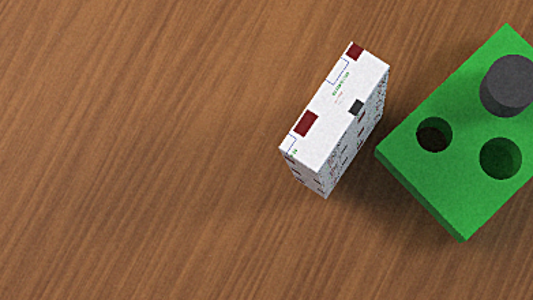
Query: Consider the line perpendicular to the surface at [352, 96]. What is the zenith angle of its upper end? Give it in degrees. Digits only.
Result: 0
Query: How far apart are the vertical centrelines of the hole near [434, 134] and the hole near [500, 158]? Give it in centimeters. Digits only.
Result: 7.2
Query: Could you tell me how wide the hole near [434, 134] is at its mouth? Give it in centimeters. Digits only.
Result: 3.8
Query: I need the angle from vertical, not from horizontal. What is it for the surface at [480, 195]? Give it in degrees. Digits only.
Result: 90
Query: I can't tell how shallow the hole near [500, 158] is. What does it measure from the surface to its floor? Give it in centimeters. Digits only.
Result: 5.1
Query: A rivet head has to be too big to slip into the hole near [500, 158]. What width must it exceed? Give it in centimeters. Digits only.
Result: 4.5
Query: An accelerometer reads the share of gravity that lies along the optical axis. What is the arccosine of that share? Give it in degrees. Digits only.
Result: 10
